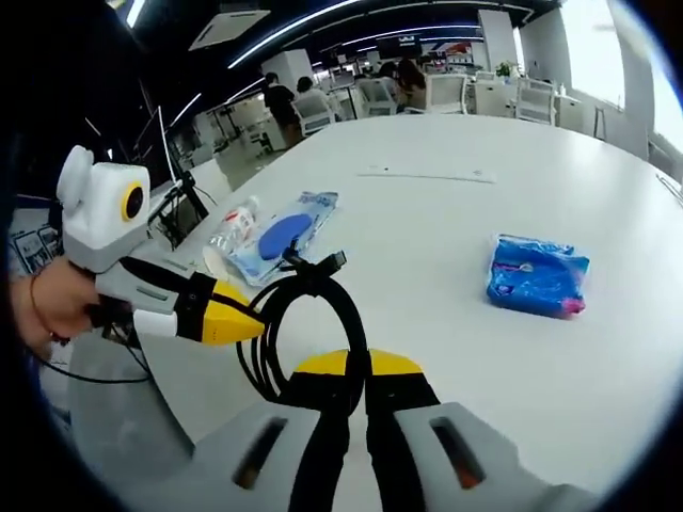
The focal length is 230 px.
**Let me know the depth of the blue lid at (x=280, y=235).
A) 205 mm B) 666 mm C) 370 mm**
C) 370 mm

**Estimate the camera's range to the spot at (x=460, y=124).
A) 306 mm B) 631 mm C) 1302 mm**
B) 631 mm

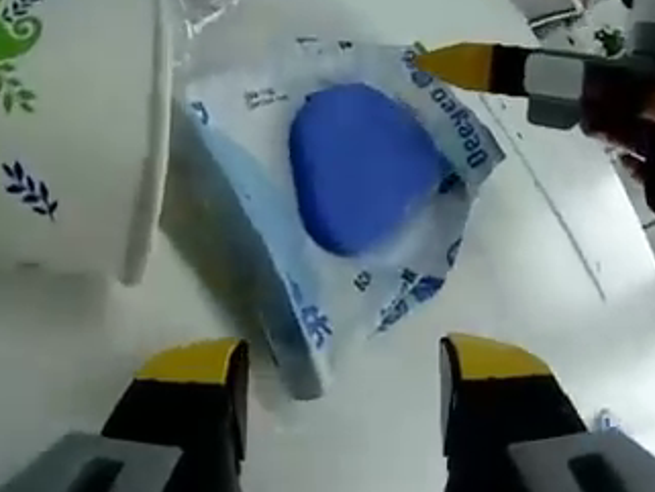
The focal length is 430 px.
**Let me know the depth of the spot at (x=435, y=488).
A) 165 mm B) 38 mm C) 79 mm D) 18 mm**
A) 165 mm

**Estimate the camera's range to the spot at (x=219, y=258).
A) 195 mm B) 139 mm C) 274 mm**
B) 139 mm

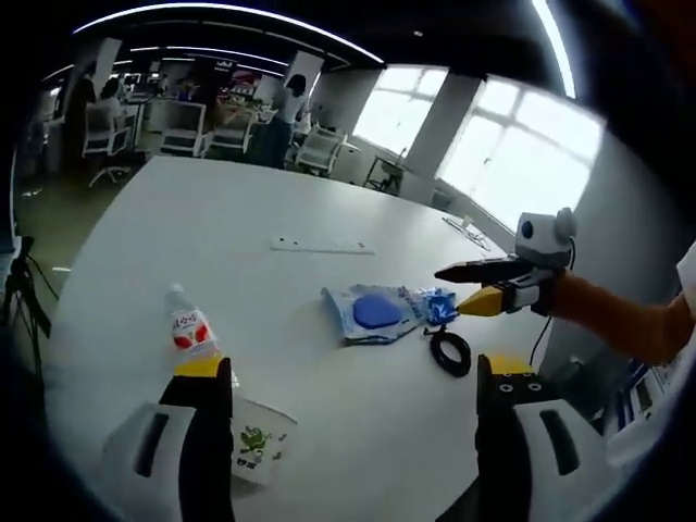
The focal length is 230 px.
**Let me know the depth of the desk at (x=218, y=239).
A) 410 mm B) 206 mm C) 291 mm**
A) 410 mm

**Estimate the camera's range to the bottle at (x=191, y=332).
A) 193 mm B) 44 mm C) 93 mm D) 21 mm**
A) 193 mm

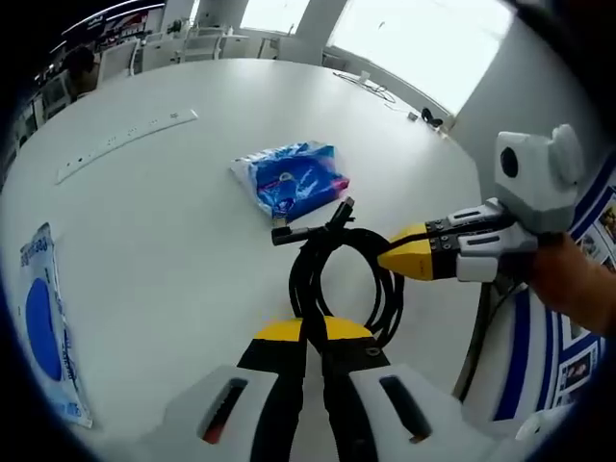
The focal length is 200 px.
**Let me know the depth of the white counter at (x=164, y=241).
A) 415 mm B) 150 mm C) 249 mm D) 90 mm**
B) 150 mm

**Estimate the camera's range to the spot at (x=459, y=112).
A) 1272 mm B) 2322 mm C) 697 mm**
A) 1272 mm

